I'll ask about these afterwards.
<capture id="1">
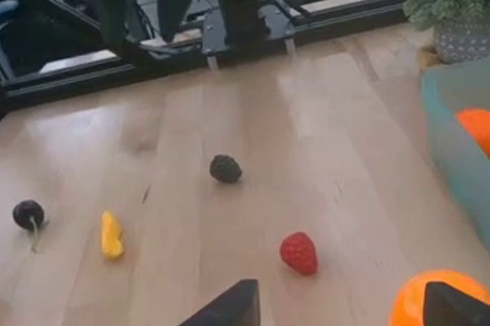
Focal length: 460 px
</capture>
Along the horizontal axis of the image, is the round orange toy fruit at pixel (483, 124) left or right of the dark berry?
right
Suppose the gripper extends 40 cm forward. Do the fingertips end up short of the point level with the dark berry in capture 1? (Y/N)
N
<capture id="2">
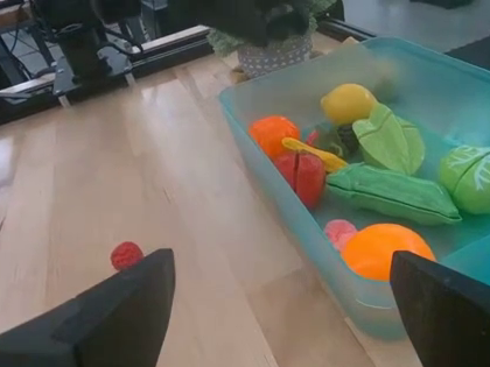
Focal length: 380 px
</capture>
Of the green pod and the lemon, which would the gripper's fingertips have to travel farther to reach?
the lemon
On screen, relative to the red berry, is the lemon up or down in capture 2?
up
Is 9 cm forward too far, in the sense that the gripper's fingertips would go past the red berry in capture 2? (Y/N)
N
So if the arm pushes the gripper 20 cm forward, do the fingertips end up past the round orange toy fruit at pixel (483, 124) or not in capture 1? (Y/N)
N
